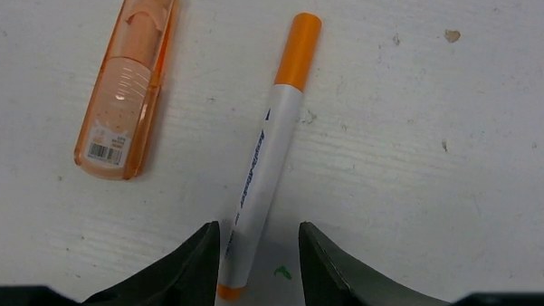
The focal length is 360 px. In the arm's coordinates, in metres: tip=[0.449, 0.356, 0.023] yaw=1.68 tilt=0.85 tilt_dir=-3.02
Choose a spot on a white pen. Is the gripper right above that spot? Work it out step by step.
White pen: at (259, 168)
Spot straight below the gripper: (258, 215)
Error right in the picture ≈ 0.000 m
Error up in the picture ≈ 0.020 m
Picture right, in the arm's axes = (cos(yaw), sin(yaw)) = (cos(1.68), sin(1.68)) = (-0.109, 0.994)
Picture up, in the arm's axes = (-sin(yaw), cos(yaw)) = (-0.994, -0.109)
Move = error right × picture right + error up × picture up = 0.000 × (-0.109, 0.994) + 0.020 × (-0.994, -0.109) = (-0.020, -0.002) m
New position = tip + move = (0.449, 0.356) + (-0.020, -0.002) = (0.429, 0.354) m
Distance to move = √((-0.020)² + (-0.002)²) = 0.02010 m
Lined up (within 0.02 m)? 0.02010 ≥ 0.02, so no
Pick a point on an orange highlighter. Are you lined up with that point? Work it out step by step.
Orange highlighter: at (126, 78)
Spot straight below the gripper: (258, 215)
Error right in the picture ≈ -0.052 m
Error up in the picture ≈ 0.056 m
Picture right, in the arm's axes = (cos(yaw), sin(yaw)) = (cos(1.68), sin(1.68)) = (-0.109, 0.994)
Picture up, in the arm's axes = (-sin(yaw), cos(yaw)) = (-0.994, -0.109)
Move = error right × picture right + error up × picture up = -0.052 × (-0.109, 0.994) + 0.056 × (-0.994, -0.109) = (-0.050, -0.058) m
New position = tip + move = (0.449, 0.356) + (-0.050, -0.058) = (0.399, 0.298) m
Distance to move = √((-0.050)² + (-0.058)²) = 0.077 m
Lined up (within 0.02 m)? 0.077 ≥ 0.02, so no
